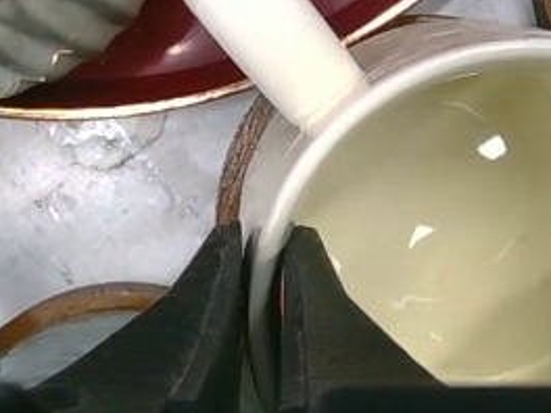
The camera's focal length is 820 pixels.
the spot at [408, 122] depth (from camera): 179mm.
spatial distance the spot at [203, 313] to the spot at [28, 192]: 147mm.
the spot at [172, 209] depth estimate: 233mm.
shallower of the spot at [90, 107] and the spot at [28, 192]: The spot at [90, 107].
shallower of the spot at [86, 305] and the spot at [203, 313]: The spot at [203, 313].
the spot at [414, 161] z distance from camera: 185mm.
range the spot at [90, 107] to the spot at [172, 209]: 42mm.
